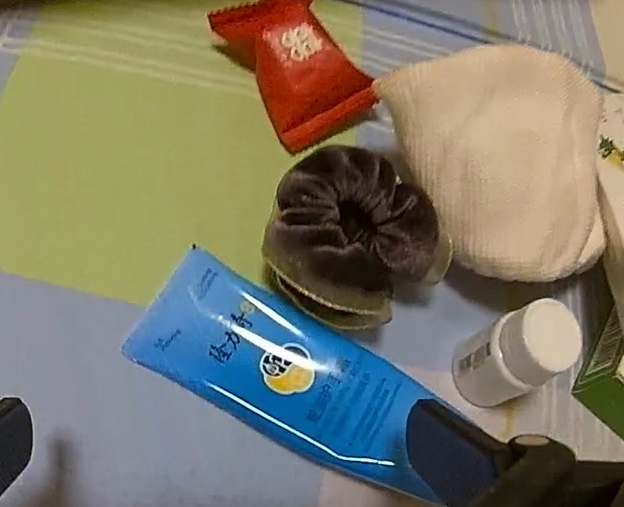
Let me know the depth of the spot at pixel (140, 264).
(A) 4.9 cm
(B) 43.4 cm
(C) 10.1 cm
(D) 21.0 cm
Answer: (D)
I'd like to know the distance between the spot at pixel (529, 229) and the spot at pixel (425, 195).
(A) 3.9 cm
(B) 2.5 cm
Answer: (A)
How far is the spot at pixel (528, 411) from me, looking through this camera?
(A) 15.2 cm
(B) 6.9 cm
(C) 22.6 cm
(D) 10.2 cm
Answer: (C)
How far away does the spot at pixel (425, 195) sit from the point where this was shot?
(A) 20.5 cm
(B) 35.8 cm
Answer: (A)
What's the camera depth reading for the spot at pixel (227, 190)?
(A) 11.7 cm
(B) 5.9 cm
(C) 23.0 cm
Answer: (C)
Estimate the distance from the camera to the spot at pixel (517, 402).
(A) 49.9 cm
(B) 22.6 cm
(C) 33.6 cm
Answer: (B)
